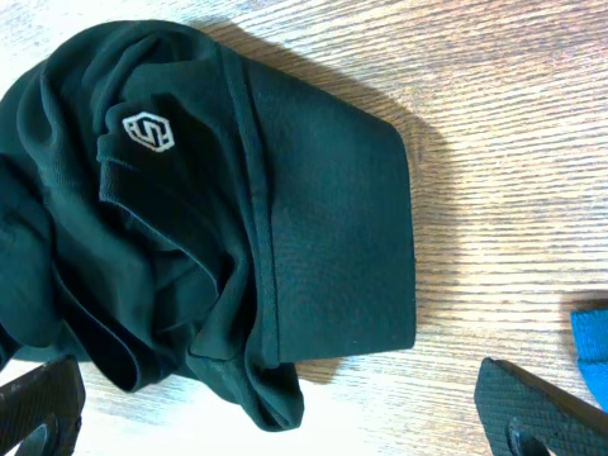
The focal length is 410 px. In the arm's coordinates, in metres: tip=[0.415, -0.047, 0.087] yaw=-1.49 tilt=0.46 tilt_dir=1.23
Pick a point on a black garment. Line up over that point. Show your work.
Black garment: pixel (207, 251)
Spot straight below the gripper: (364, 278)
Offset right in the image ≈ -0.062 m
Offset up in the image ≈ 0.007 m
Image right, in the arm's axes = (cos(yaw), sin(yaw)) = (cos(-1.49), sin(-1.49)) = (0.081, -0.997)
Image up, in the arm's axes = (-sin(yaw), cos(yaw)) = (0.997, 0.081)
Move = offset right × image right + offset up × image up = -0.062 × (0.081, -0.997) + 0.007 × (0.997, 0.081) = (0.002, 0.062) m
Target = tip + move = (0.415, -0.047) + (0.002, 0.062) = (0.417, 0.015) m
Distance to move = √(0.002² + 0.062²) = 0.062 m
Lined up before the move (within 0.02 m)? 0.062 ≥ 0.02, so no
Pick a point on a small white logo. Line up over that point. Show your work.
Small white logo: pixel (147, 127)
Spot straight below the gripper: (364, 278)
Offset right in the image ≈ -0.082 m
Offset up in the image ≈ 0.056 m
Image right, in the arm's axes = (cos(yaw), sin(yaw)) = (cos(-1.49), sin(-1.49)) = (0.081, -0.997)
Image up, in the arm's axes = (-sin(yaw), cos(yaw)) = (0.997, 0.081)
Move = offset right × image right + offset up × image up = -0.082 × (0.081, -0.997) + 0.056 × (0.997, 0.081) = (0.049, 0.086) m
Target = tip + move = (0.415, -0.047) + (0.049, 0.086) = (0.464, 0.039) m
Distance to move = √(0.049² + 0.086²) = 0.099 m
Lined up before the move (within 0.02 m)? 0.099 ≥ 0.02, so no
